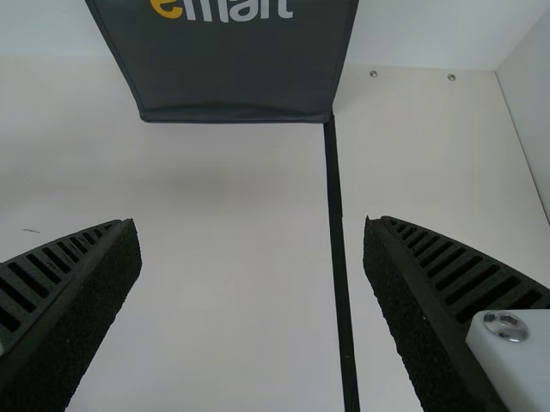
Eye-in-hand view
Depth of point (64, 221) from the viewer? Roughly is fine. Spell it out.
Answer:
Forty-five centimetres.
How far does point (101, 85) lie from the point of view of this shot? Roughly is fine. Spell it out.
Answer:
Fifty-five centimetres.
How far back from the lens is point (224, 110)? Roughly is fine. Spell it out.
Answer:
Fifty-one centimetres.
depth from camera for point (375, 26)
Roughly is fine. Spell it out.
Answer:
Fifty-three centimetres.
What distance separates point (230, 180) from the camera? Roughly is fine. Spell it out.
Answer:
Forty-nine centimetres.
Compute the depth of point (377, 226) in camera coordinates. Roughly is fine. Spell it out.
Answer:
Eleven centimetres.
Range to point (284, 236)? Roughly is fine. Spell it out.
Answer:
Forty-six centimetres.
